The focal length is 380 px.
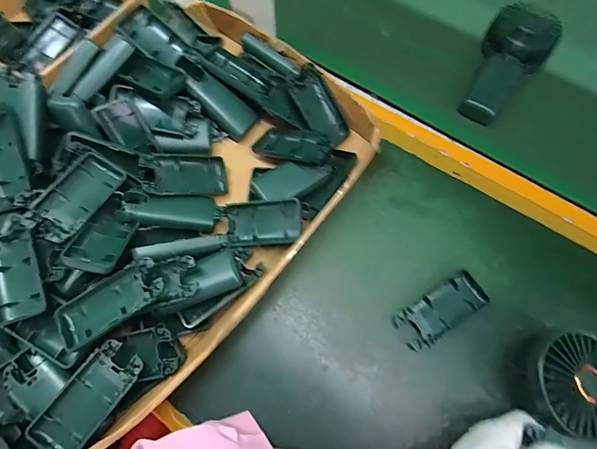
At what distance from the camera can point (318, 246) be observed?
1.409 ft

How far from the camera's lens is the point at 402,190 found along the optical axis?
0.44 metres

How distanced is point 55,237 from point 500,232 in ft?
1.45

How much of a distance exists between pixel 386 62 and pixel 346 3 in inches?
4.21

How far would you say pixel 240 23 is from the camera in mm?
471

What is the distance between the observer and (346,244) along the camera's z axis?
0.43 metres

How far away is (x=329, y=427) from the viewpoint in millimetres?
360

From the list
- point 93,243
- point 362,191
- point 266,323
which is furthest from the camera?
point 362,191

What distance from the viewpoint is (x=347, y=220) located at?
0.43 metres

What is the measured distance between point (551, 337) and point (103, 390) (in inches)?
15.57

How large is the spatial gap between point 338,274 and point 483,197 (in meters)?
0.18

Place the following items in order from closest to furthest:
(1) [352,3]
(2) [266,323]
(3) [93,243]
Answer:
1. (3) [93,243]
2. (2) [266,323]
3. (1) [352,3]

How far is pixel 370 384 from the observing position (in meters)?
0.37

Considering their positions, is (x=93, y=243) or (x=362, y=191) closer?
(x=93, y=243)

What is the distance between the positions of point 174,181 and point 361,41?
37.2 cm

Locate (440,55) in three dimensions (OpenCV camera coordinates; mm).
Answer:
(200, -237, 536)

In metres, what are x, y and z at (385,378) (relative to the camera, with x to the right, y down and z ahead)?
(0.084, 0.150, 0.371)

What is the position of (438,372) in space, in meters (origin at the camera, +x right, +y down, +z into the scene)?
(0.135, 0.142, 0.367)

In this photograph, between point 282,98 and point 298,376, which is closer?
point 298,376

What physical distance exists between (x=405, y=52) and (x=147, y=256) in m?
0.46

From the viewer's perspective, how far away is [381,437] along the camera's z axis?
352 mm

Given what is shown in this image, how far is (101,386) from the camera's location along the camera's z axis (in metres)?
0.34
